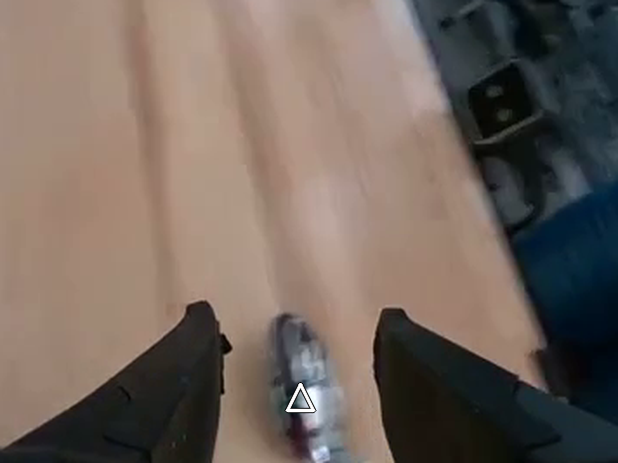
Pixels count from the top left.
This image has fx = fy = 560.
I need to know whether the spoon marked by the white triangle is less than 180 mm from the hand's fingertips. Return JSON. {"value": true}
